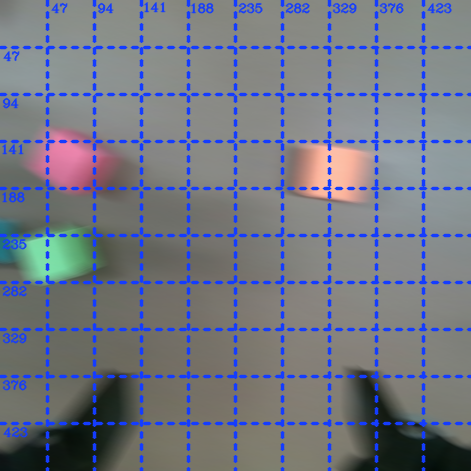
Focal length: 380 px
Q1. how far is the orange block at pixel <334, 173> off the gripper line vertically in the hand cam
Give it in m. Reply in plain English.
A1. 0.101 m up.

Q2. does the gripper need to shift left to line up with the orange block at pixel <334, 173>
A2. no

